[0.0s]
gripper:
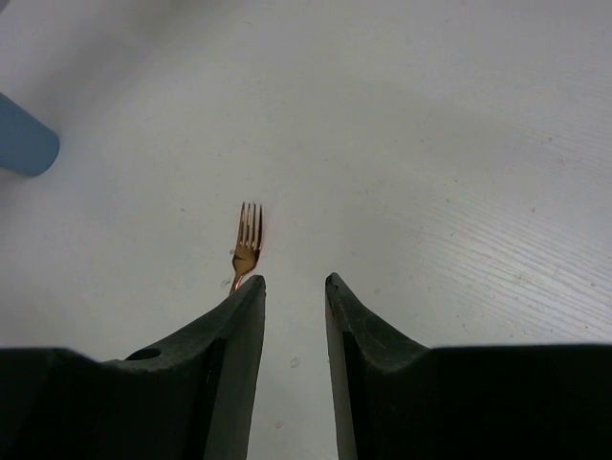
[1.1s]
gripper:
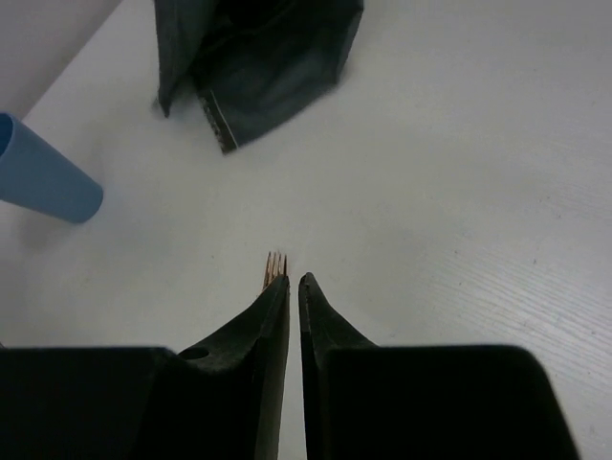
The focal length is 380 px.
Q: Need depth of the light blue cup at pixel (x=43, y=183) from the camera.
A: 15.8 inches.
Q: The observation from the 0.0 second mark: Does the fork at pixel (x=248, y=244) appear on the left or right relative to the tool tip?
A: Left.
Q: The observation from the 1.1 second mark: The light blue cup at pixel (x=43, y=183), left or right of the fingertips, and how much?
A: 10.9 inches to the left.
